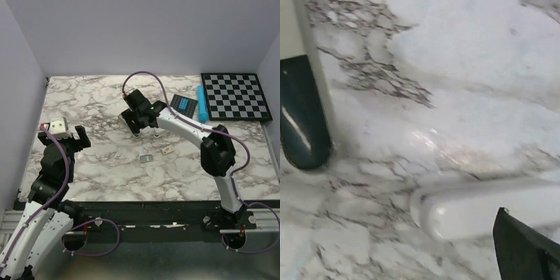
(1) Depth to the point at (475,143), please.
a. 0.13 m b. 0.61 m c. 0.06 m d. 0.28 m
Solution: d.
(2) Measure the point at (475,143) to the point at (519,174), straight line.
a. 0.04 m b. 0.09 m
Solution: a.
(3) How far is the stapler seen at (285,39) from me, looking through this camera?
a. 0.10 m b. 0.21 m
Solution: b.
(4) So how far away from us is the beige bar seen at (282,21) in this picture?
a. 0.11 m b. 0.21 m
Solution: b.
(5) Tell me: the point at (503,19) or the point at (510,242), which is nearer the camera?
a. the point at (510,242) b. the point at (503,19)
Solution: a.
(6) How far from the camera would you say the point at (519,174) is?
a. 0.54 m b. 0.99 m c. 0.29 m
Solution: c.
(7) Find the distance between the point at (329,203) and the camera.
a. 0.27 m b. 0.10 m c. 0.16 m
Solution: a.
(8) Given 0.6 m, is the point at (311,234) nearer the camera than that?
a. No b. Yes
Solution: b.
